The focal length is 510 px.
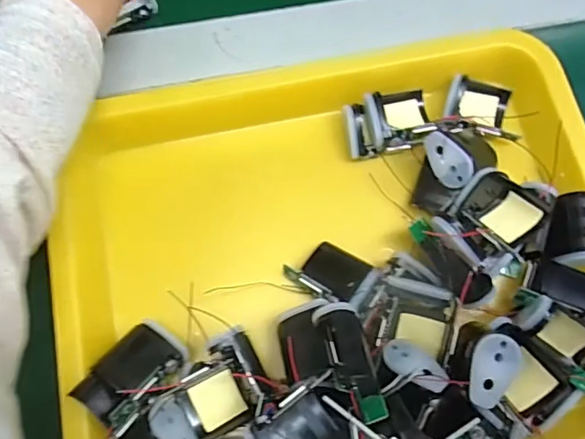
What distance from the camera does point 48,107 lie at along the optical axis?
0.259m

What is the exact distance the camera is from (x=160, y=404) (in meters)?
0.270

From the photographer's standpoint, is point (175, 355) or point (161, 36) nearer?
point (175, 355)

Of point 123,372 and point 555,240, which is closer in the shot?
point 123,372

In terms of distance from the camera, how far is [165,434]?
262 millimetres

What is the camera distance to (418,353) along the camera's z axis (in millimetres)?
275

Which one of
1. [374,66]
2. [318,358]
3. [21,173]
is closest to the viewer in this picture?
[21,173]

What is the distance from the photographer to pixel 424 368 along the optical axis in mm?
267

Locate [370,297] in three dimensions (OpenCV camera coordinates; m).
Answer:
(0.044, 0.044, 0.292)

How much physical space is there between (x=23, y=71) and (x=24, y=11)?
4.0 cm

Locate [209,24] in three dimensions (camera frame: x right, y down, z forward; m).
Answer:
(-0.061, -0.143, 0.377)

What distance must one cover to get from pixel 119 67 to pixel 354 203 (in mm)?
190

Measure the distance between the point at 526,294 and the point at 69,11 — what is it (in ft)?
0.976

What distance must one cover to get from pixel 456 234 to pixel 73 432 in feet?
0.759

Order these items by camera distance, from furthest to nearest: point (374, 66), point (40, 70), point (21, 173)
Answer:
point (374, 66) → point (40, 70) → point (21, 173)

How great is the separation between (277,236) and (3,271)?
0.522 ft

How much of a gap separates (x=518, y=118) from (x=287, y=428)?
0.252 m

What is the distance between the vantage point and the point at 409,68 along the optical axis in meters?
0.351

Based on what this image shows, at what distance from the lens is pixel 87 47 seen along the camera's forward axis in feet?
0.940

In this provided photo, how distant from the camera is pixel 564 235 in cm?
30.6

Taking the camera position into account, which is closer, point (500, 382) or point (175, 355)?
point (500, 382)

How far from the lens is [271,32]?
37.1 cm

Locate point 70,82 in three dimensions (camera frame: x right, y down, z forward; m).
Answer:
(-0.119, -0.073, 0.276)
